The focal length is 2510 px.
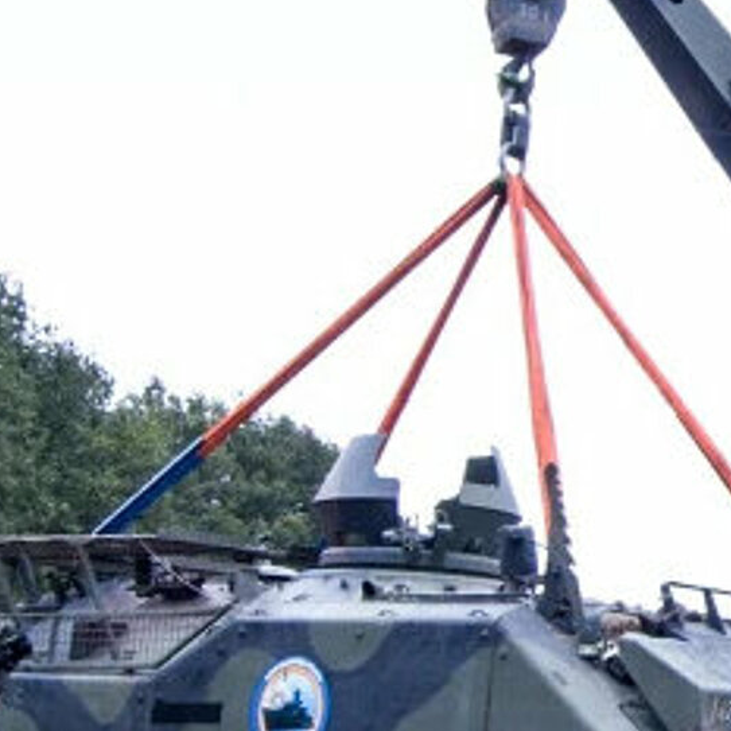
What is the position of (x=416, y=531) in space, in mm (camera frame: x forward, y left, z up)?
(12140, -247, -800)

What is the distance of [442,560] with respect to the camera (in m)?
11.9

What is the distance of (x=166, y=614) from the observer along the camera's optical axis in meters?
11.8

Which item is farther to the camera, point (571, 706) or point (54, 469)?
point (54, 469)

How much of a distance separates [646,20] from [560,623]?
328 centimetres

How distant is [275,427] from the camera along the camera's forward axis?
1804 inches

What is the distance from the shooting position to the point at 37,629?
12.5 meters

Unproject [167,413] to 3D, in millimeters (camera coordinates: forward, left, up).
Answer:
(45531, 3561, -880)

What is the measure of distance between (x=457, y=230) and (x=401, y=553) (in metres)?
1.55

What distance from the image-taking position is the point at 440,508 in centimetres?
1226

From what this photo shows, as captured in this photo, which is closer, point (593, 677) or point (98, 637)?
point (593, 677)

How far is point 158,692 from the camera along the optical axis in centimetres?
1149

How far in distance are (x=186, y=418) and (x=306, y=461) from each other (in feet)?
7.56

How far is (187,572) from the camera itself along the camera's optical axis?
1214 centimetres

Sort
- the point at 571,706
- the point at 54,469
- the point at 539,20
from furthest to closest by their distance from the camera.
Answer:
the point at 54,469
the point at 539,20
the point at 571,706

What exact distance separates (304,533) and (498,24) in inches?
1148

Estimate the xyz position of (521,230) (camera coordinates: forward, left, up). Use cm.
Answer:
(1120, -69, 60)

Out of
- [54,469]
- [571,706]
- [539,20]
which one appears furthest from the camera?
[54,469]

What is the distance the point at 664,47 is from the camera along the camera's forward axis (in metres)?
12.3

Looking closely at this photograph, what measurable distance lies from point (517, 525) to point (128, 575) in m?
1.95

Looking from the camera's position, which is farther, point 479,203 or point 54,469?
point 54,469

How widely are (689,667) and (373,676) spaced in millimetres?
1361

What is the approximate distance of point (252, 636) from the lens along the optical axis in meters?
11.2
